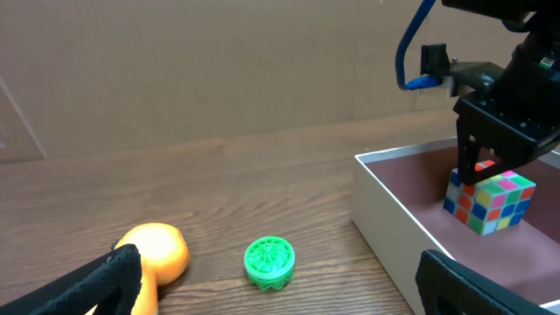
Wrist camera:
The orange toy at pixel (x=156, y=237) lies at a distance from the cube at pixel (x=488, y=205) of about 0.34 metres.
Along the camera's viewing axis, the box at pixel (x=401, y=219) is 0.24 metres out.
